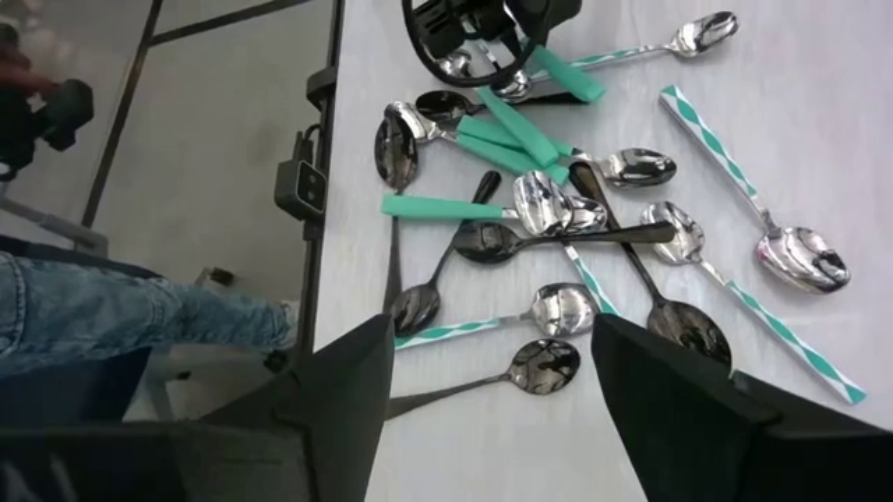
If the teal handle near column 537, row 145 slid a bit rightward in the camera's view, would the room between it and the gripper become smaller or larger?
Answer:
Larger.
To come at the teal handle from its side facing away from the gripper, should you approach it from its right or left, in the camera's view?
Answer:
Right.
